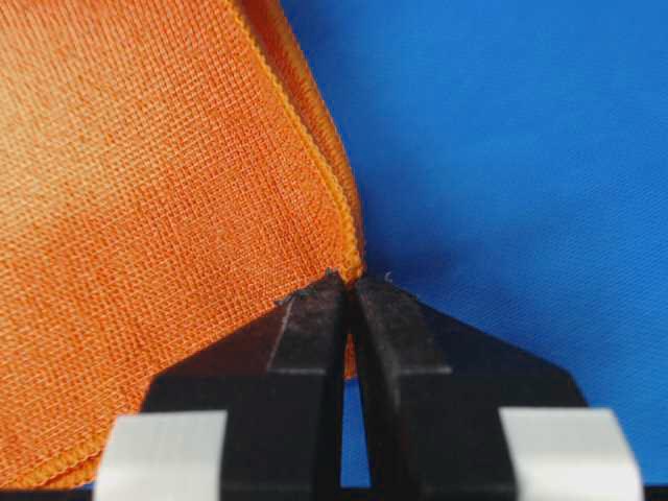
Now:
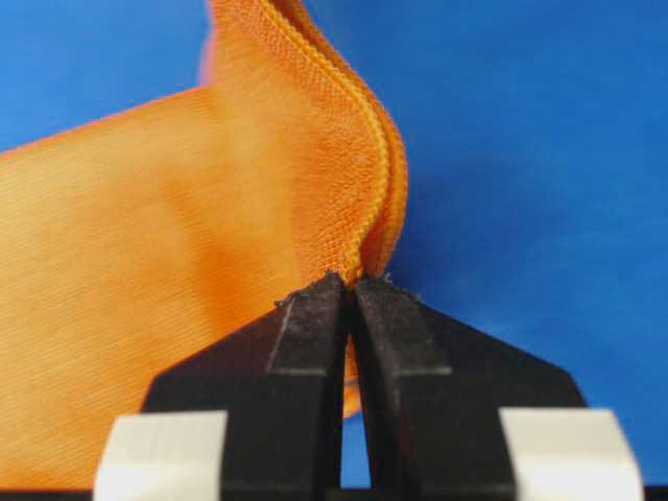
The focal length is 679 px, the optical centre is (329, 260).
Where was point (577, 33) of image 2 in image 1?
out of view
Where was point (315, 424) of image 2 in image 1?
on the gripper
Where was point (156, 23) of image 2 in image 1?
out of view
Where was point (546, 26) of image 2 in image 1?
out of view
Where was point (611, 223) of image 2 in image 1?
[511, 125]
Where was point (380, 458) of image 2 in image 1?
on the gripper
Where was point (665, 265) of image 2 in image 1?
[589, 174]
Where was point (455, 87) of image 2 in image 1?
out of view
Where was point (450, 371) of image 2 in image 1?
on the gripper
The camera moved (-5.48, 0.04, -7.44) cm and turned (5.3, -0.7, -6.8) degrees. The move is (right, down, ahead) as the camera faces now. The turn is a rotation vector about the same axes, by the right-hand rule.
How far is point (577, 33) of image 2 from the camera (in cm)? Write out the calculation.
In image 1: out of view, so can't triangulate
Estimated depth: about 29.6 cm
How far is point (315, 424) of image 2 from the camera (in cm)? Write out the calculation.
In image 1: it moves with the camera, so can't triangulate
Estimated depth: about 8.0 cm
